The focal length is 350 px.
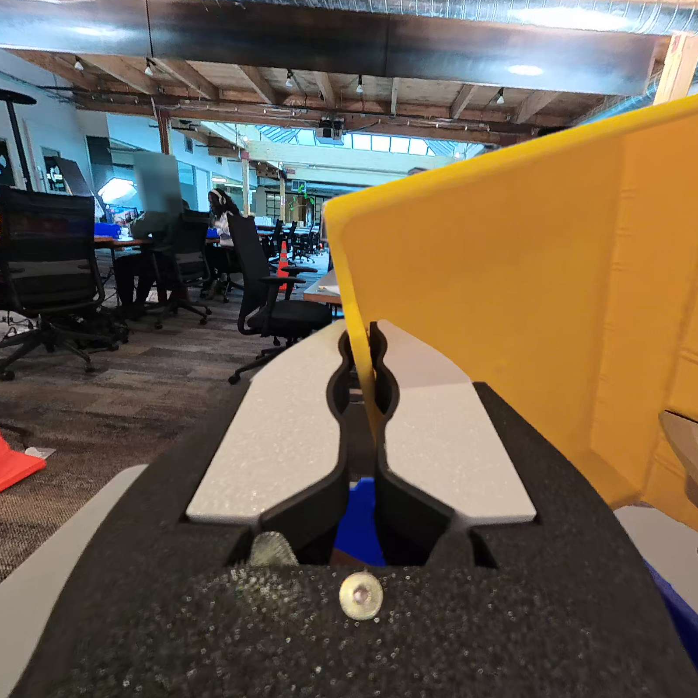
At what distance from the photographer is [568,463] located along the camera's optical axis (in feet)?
0.229

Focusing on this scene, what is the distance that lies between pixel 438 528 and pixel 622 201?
0.244 m

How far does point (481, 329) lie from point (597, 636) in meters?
0.191

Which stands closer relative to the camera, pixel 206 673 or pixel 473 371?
pixel 206 673

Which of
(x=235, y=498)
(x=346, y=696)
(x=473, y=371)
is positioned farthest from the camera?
(x=473, y=371)

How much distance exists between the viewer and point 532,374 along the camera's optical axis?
24.0cm

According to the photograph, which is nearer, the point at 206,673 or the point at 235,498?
the point at 206,673

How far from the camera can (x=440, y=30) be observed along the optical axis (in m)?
3.162

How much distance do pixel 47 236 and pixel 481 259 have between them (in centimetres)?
259.8

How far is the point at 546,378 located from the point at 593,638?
22.9 cm

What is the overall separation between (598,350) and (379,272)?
180mm

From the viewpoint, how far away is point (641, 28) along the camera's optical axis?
2641mm

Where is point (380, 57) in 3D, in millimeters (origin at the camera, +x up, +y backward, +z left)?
(2780, -3371, -312)

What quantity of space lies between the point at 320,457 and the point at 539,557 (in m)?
0.043

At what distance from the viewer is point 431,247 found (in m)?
0.191

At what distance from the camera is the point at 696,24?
258.4 centimetres

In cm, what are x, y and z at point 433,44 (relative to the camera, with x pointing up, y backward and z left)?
(281.1, -323.2, -78.5)

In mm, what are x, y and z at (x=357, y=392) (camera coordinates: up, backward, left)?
(-174, -1403, -39)

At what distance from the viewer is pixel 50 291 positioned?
84.62 inches

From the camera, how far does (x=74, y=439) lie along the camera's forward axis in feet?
5.340

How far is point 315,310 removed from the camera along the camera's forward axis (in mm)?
2239

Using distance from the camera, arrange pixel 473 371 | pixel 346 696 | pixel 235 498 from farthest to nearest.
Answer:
pixel 473 371 → pixel 235 498 → pixel 346 696

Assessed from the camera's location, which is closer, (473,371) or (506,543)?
(506,543)
